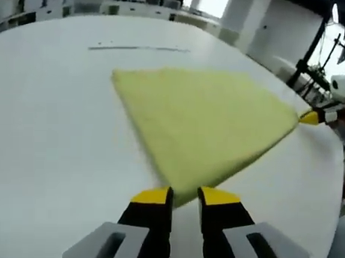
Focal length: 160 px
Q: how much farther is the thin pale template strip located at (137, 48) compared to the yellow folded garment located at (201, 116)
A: 14.2 cm
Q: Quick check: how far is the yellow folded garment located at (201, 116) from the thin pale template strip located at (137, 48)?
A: 26.7 cm
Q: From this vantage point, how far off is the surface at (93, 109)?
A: 18.0 cm
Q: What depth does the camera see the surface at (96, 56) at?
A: 27.8 cm
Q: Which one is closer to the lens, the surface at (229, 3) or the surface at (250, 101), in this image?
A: the surface at (250, 101)
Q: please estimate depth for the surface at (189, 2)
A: 473.1 cm
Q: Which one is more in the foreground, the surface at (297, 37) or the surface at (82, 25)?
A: the surface at (82, 25)
